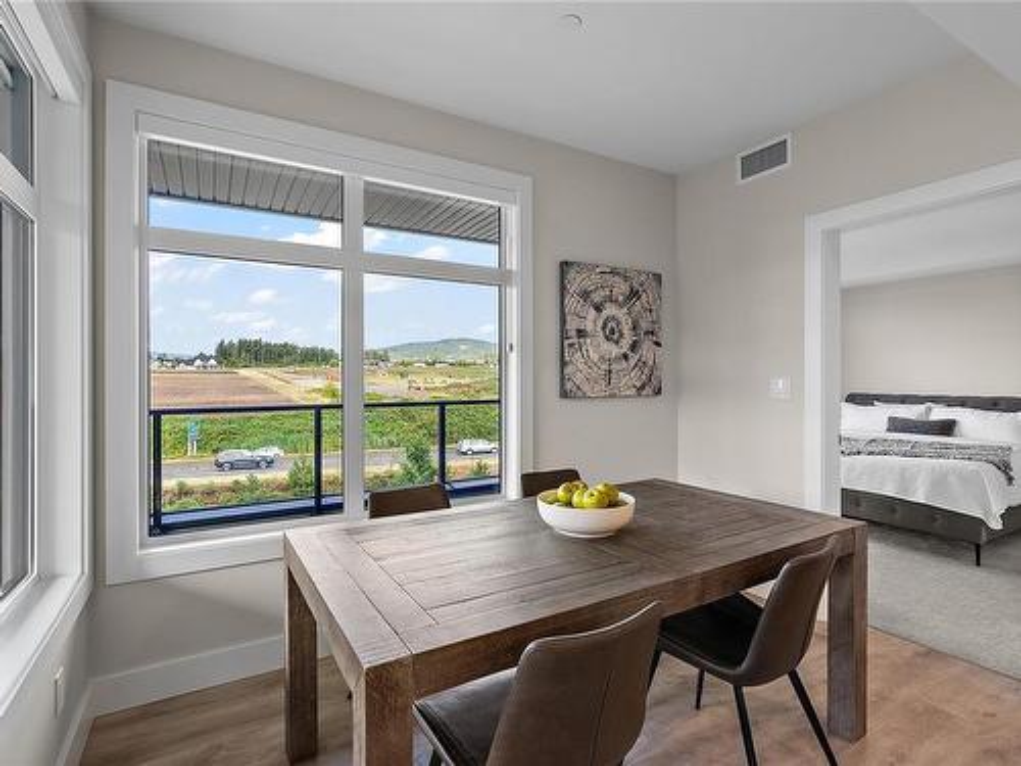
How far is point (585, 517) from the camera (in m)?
1.749
